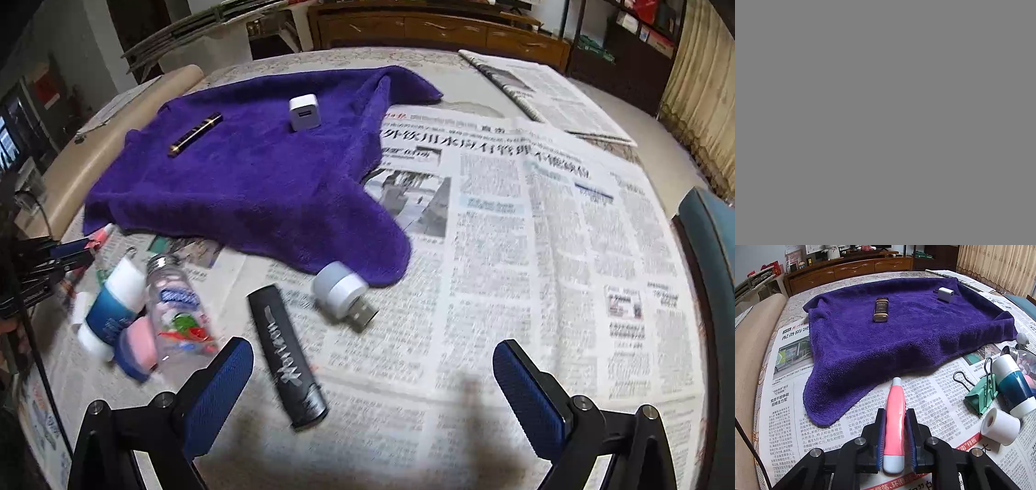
| depth at the spot at pixel (933, 418) (inches) | 4.8 |
| viewer distance to the white tape roll at pixel (1000, 426) (inches) | 3.4 |
| distance between the white charger cube at pixel (945, 294) and the white tape roll at pixel (1000, 426) (inches) | 10.7 |
| the dark lighter at pixel (881, 309) depth (inches) | 8.8 |
